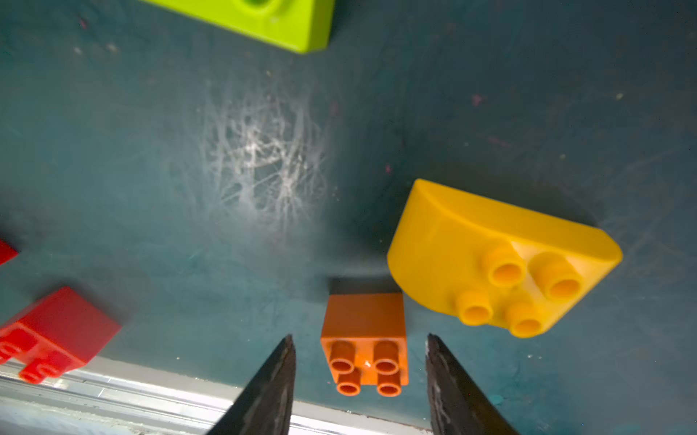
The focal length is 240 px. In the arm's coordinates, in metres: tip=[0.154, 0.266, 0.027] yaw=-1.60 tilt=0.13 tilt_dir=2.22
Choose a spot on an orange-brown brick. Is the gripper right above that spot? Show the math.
Orange-brown brick: pixel (364, 331)
Where the gripper would land: (352, 353)
Gap right in the picture ≈ 0.004 m
Gap up in the picture ≈ 0.010 m
Picture right, in the arm's axes = (cos(yaw), sin(yaw)) = (cos(-1.60), sin(-1.60)) = (-0.029, -1.000)
Picture up, in the arm's axes = (-sin(yaw), cos(yaw)) = (1.000, -0.029)
Move = gap right × picture right + gap up × picture up = 0.004 × (-0.029, -1.000) + 0.010 × (1.000, -0.029) = (0.010, -0.004) m
Target = tip + move = (0.154, 0.266) + (0.010, -0.004) = (0.164, 0.262) m
Distance to move = √(0.010² + (-0.004)²) = 0.011 m
Lined up (within 0.02 m)? 0.011 < 0.02, so yes
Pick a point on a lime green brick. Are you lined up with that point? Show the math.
Lime green brick: pixel (291, 24)
Where the gripper would land: (352, 353)
Gap right in the picture ≈ -0.013 m
Gap up in the picture ≈ 0.098 m
Picture right, in the arm's axes = (cos(yaw), sin(yaw)) = (cos(-1.60), sin(-1.60)) = (-0.029, -1.000)
Picture up, in the arm's axes = (-sin(yaw), cos(yaw)) = (1.000, -0.029)
Move = gap right × picture right + gap up × picture up = -0.013 × (-0.029, -1.000) + 0.098 × (1.000, -0.029) = (0.098, 0.010) m
Target = tip + move = (0.154, 0.266) + (0.098, 0.010) = (0.252, 0.276) m
Distance to move = √(0.098² + 0.010²) = 0.099 m
Lined up (within 0.02 m)? 0.099 ≥ 0.02, so no
